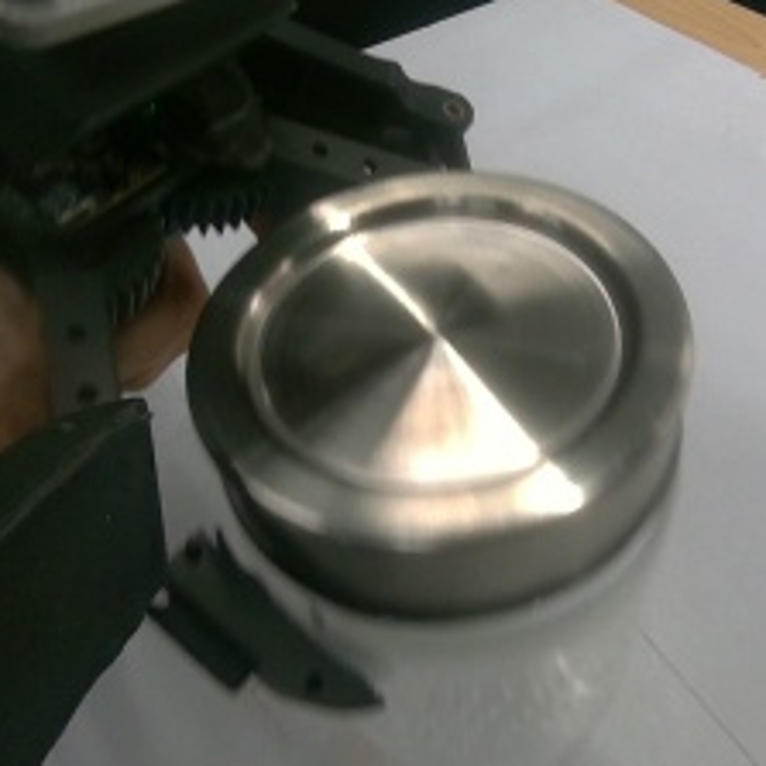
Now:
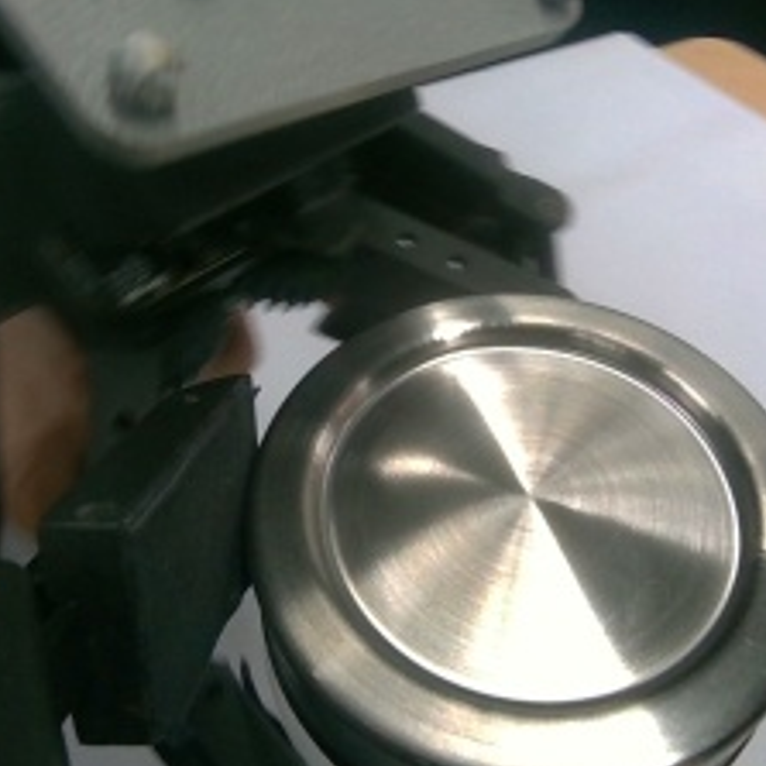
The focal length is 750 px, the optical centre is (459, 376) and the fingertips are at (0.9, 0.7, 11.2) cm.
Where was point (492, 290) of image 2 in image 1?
[394, 174]
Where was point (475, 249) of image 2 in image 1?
[389, 155]
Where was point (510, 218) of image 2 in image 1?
[417, 124]
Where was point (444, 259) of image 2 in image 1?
[359, 165]
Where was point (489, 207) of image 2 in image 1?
[396, 115]
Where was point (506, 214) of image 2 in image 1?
[413, 120]
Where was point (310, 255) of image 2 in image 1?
[229, 171]
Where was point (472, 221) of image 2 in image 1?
[385, 132]
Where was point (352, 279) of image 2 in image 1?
[273, 195]
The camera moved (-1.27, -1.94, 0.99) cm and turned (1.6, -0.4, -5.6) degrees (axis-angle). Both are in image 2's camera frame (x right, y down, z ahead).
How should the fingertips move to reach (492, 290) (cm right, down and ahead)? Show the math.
Same point in image 1: (394, 174)
Lens distortion: small
Without the rotation = (394, 174) rotated by (-1.6, 0.4, 5.6) degrees = (419, 191)
Parallax in y = 191 − 290 = -99 px
Pixels from centre = 191 − 376 = -185 px
Depth = (focal length × move down − pixels from centre × move ahead) / parallax = (750 × (-1.94) − (-185) × 0.99) / (-99) = (-1455 − (-183.15)) / (-99) = -1271.85 / (-99) = 12.8 cm
Right of the camera = (x − centre x) × depth / focal length = (492 − 459) × 12.8 / 750 = 0.6 cm
Down from the camera = (y − centre y) × depth / focal length = (290 − 376) × 12.8 / 750 = -1.5 cm
From the fingertips = (right, down, depth) − fingertips = (0.6, -1.5, 12.8) − (0.9, 0.7, 11.2) = (-0.3, -2.2, 1.6) cm
Would closing now pinch that exact spot? no
